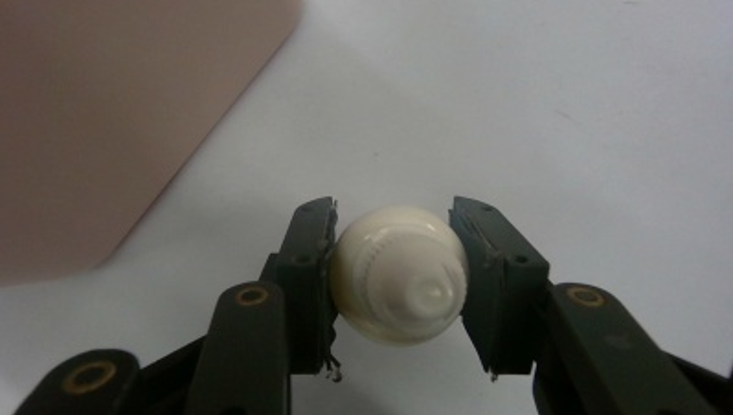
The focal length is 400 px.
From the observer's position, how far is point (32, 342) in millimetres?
148

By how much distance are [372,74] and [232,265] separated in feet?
0.301

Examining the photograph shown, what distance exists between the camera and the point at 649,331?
0.495 ft

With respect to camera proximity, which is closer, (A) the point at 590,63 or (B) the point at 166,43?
(B) the point at 166,43

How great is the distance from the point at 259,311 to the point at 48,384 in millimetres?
29

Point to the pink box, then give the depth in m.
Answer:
(100, 105), 0.093 m

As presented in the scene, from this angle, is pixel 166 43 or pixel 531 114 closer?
pixel 166 43

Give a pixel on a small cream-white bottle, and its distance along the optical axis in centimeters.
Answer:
(399, 272), 7.9 centimeters

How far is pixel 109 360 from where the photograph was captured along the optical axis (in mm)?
57

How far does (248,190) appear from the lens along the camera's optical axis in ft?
0.503

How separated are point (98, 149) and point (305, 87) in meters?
0.078

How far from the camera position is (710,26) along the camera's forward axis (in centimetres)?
16.1

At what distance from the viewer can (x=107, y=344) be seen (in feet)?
0.486

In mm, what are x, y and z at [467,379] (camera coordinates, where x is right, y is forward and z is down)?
(38, 149, 64)

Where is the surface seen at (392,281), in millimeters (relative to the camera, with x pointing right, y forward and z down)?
(5, 78, 15)

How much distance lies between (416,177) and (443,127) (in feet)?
0.073

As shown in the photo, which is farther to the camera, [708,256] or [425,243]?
[708,256]

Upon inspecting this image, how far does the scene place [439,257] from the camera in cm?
8.0

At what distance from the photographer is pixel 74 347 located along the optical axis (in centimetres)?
14.8
